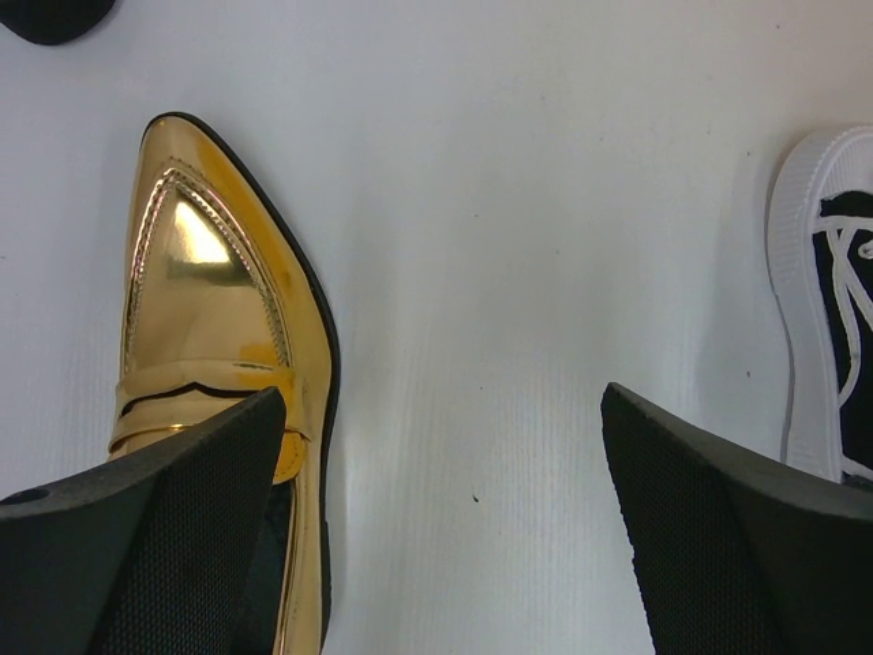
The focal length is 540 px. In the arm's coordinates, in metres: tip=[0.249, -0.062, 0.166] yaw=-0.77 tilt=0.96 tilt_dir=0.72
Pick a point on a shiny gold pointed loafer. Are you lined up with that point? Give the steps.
Shiny gold pointed loafer: pixel (228, 319)
Going straight down, the gripper lands at: (410, 382)
Error right in the image ≈ -0.086 m
Error up in the image ≈ 0.031 m
Image right, in the arm's axes = (cos(yaw), sin(yaw)) = (cos(-0.77), sin(-0.77)) = (0.718, -0.696)
Image up, in the arm's axes = (-sin(yaw), cos(yaw)) = (0.696, 0.718)
Move = error right × image right + error up × image up = -0.086 × (0.718, -0.696) + 0.031 × (0.696, 0.718) = (-0.040, 0.082) m
Goal = tip + move = (0.249, -0.062) + (-0.040, 0.082) = (0.209, 0.020) m
Length of the move = √((-0.040)² + 0.082²) = 0.091 m
Lined up (within 0.02 m)? 0.091 ≥ 0.02, so no
